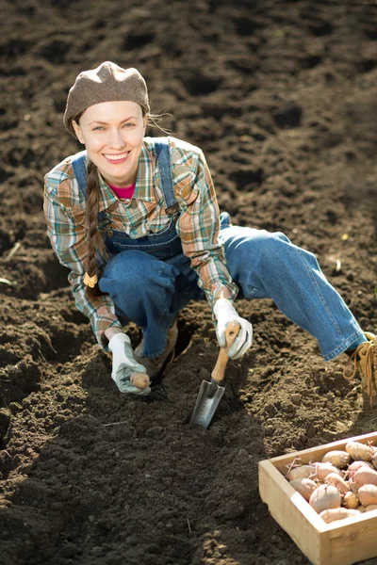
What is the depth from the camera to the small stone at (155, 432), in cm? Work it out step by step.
Opposite edges: (145, 434), (163, 429)
Real size across the line of sight ≈ 6.5 cm
Apparent size = √((163 − 145)² + (434 − 429)²) = 19 px
Focal length ≈ 760 px
Distance = focal length × real size ÷ apparent size = 760 × 6.5 ÷ 19 = 260.0 cm
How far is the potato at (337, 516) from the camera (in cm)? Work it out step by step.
Opposite edges: (323, 520), (358, 510)
Real size across the line of sight ≈ 9.8 cm
Apparent size = √((358 − 323)² + (520 − 510)²) = 36 px
Distance = focal length × real size ÷ apparent size = 760 × 9.8 ÷ 36 = 206.9 cm
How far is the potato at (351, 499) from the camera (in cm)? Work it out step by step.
Opposite edges: (350, 491), (350, 509)
Real size across the line of sight ≈ 4.9 cm
Apparent size = 509 − 491 = 18 px
Distance = focal length × real size ÷ apparent size = 760 × 4.9 ÷ 18 = 206.9 cm
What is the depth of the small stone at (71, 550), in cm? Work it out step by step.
Opposite edges: (60, 550), (81, 550)
Real size across the line of sight ≈ 5.8 cm
Apparent size = 81 − 60 = 21 px
Distance = focal length × real size ÷ apparent size = 760 × 5.8 ÷ 21 = 209.9 cm
